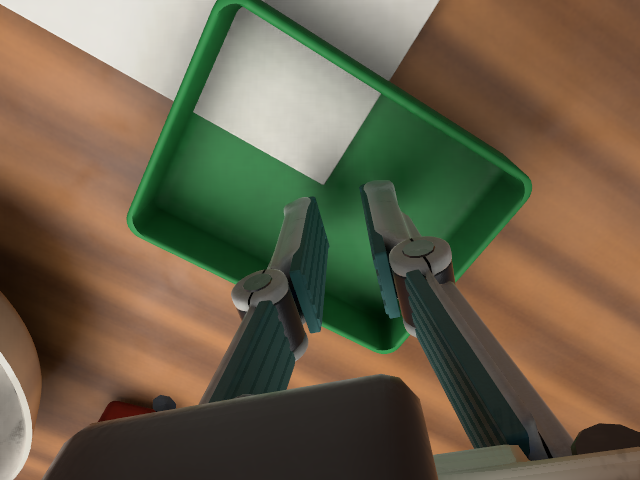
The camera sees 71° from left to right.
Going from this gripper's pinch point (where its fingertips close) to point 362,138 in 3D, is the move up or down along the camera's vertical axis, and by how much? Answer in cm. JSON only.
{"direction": "up", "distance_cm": 4.1}

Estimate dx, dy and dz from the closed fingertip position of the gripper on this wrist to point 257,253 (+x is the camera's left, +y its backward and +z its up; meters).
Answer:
(0.039, -0.041, -0.008)

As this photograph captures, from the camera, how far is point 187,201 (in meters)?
0.204

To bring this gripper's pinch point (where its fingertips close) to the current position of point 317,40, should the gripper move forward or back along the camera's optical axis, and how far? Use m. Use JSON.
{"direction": "back", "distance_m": 0.020}

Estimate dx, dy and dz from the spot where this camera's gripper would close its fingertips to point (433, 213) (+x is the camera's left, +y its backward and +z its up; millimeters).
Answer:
(-42, -30, 10)

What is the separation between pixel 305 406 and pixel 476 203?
179 millimetres

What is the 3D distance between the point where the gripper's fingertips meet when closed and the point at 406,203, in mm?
43

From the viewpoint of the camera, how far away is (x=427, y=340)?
0.113 meters

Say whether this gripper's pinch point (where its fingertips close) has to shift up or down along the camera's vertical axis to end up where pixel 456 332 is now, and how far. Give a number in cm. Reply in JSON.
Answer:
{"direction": "down", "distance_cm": 2.1}

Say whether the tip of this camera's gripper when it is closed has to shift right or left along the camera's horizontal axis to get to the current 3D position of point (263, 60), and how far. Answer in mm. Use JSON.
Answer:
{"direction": "left", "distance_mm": 31}

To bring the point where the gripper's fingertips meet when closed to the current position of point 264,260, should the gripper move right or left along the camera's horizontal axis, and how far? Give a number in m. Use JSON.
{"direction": "left", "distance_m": 0.036}

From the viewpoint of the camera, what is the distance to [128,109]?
0.620ft

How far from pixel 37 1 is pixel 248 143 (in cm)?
9.1

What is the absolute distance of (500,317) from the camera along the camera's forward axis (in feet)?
0.759

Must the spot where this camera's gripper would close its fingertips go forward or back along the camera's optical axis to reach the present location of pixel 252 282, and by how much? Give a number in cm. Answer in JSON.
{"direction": "back", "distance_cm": 4.1}

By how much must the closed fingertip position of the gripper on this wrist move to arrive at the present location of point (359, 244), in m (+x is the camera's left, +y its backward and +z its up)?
(-0.009, -0.039, -0.004)

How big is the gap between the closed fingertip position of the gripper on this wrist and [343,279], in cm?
5.3

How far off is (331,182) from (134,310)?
127 mm

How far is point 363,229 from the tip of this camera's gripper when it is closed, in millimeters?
37

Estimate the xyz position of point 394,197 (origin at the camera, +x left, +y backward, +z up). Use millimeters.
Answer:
(-27, -164, 15)
